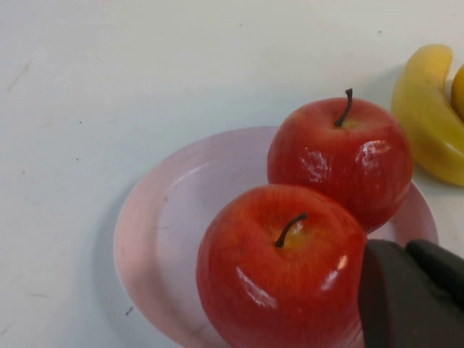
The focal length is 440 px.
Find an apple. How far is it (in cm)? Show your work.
Location: (342, 148)
Endpoints: (283, 122), (408, 186)
Size in pixels = sqrt((408 - 283)^2 + (186 - 122)^2) = 140 px
Physical size: about 7.5 cm
Depth = focal length * physical size / size in pixels = 440 * 7.5 / 140 = 23.6 cm
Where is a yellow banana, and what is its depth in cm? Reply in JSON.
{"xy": [433, 127], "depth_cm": 29.1}
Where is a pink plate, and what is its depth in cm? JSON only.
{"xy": [168, 212], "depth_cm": 29.3}
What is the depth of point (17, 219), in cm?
30.1
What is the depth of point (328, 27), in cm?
49.8
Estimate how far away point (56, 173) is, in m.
0.335
